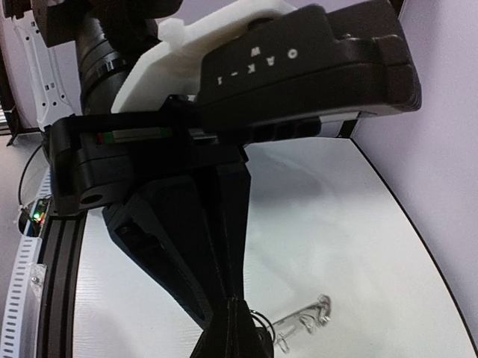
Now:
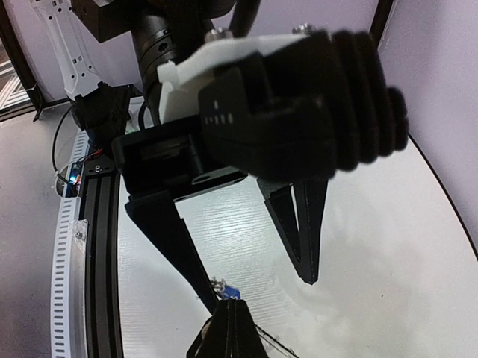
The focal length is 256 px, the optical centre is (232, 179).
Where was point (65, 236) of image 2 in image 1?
[21, 278]
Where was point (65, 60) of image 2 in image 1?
[38, 85]
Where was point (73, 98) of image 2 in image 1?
[42, 128]
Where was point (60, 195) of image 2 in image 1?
[22, 233]
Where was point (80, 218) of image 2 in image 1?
[39, 262]
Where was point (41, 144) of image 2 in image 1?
[10, 172]
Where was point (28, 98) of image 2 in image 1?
[4, 120]
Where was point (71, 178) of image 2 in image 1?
[35, 215]
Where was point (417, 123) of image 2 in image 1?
[402, 182]
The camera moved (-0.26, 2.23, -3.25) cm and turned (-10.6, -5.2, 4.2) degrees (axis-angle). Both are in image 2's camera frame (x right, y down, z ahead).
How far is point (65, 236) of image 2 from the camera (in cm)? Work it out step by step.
In image 1: (21, 278)
Lens distortion: too large to triangulate
Estimated depth ≈ 38.7 cm
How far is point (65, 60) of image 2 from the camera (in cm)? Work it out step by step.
In image 1: (38, 85)
Lens distortion: too large to triangulate
Estimated depth ≈ 31.9 cm
